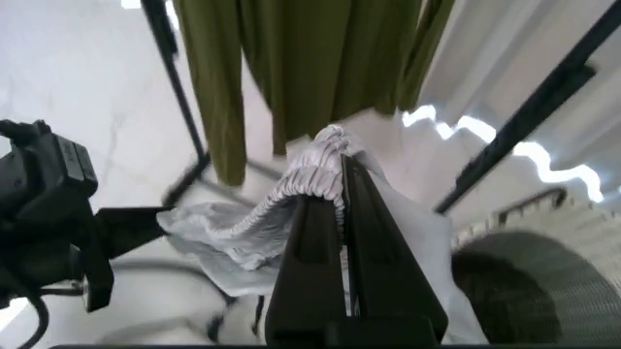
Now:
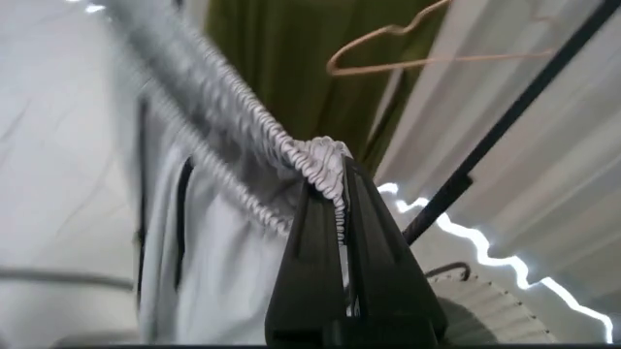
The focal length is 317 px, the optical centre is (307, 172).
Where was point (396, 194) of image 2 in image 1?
[435, 119]
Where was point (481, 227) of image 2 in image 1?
[540, 140]
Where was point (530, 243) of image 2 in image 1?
[606, 149]
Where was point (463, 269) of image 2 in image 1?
[556, 195]
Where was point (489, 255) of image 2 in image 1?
[552, 169]
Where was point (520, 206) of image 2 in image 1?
[593, 107]
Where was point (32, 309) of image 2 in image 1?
[74, 305]
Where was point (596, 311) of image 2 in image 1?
out of view
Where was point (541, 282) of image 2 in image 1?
[618, 190]
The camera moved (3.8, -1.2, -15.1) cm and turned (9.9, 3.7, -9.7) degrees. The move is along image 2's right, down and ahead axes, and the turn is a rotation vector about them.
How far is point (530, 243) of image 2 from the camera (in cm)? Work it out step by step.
In image 1: (606, 149)
Lens distortion: too large to triangulate
Estimated depth ≈ 131.7 cm
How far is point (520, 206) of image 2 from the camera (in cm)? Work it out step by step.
In image 1: (593, 107)
Lens distortion: too large to triangulate
Estimated depth ≈ 127.1 cm
